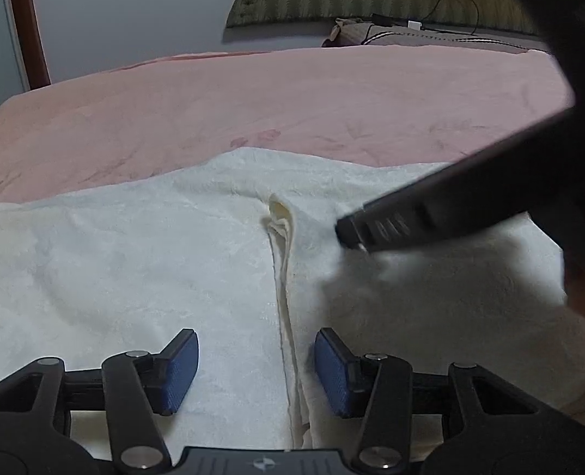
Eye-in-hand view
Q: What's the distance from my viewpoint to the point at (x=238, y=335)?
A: Looks like 17.5 centimeters.
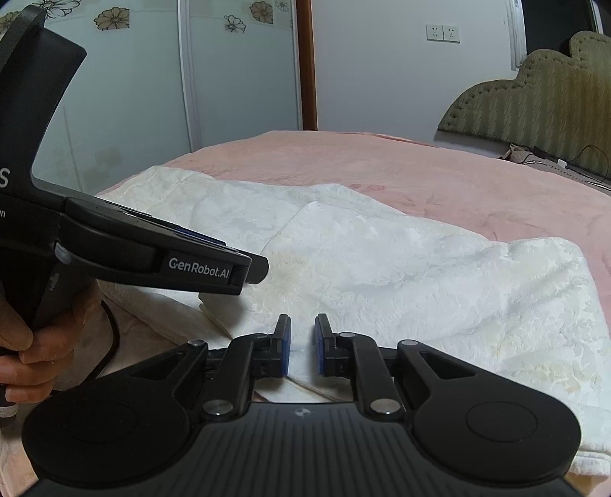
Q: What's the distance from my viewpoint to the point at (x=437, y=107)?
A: Looks like 120.5 centimeters.
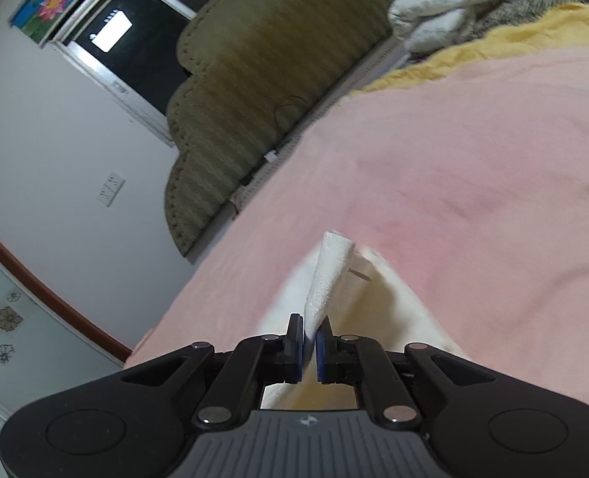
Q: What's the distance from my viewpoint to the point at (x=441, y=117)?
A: Looks like 28.0 centimeters.
